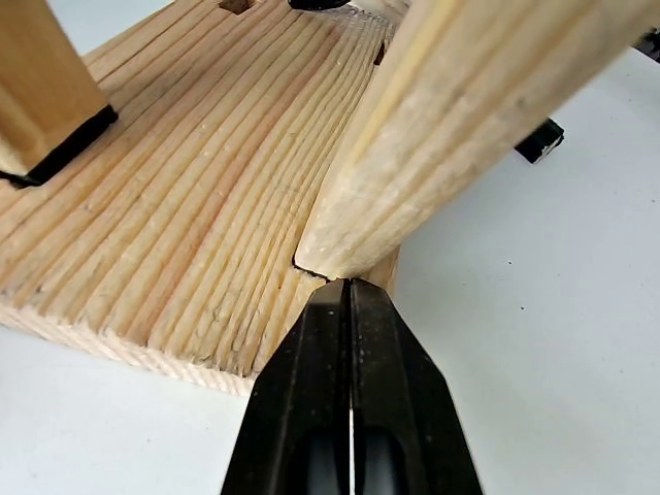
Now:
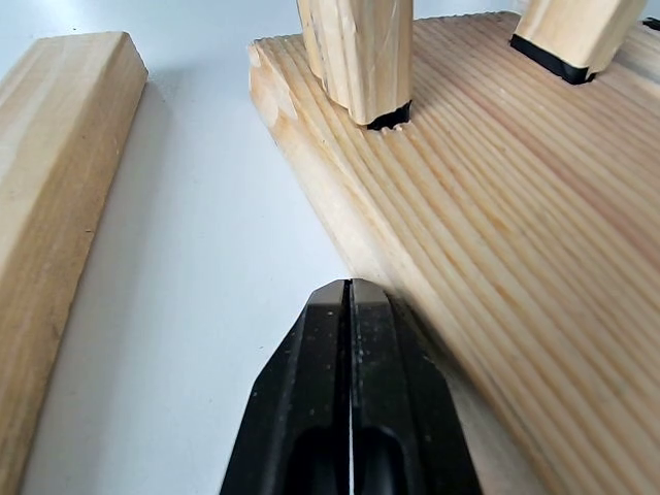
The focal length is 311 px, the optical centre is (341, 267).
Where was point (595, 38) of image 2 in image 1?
out of view
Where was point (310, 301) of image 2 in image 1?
on the gripper
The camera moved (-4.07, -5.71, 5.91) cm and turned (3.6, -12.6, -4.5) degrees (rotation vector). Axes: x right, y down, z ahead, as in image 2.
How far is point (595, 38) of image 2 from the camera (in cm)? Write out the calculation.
In image 1: out of view, so can't triangulate
Depth by eye ≈ 11.7 cm
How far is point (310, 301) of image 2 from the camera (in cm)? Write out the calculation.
In image 1: it moves with the camera, so can't triangulate
Depth by eye ≈ 8.5 cm
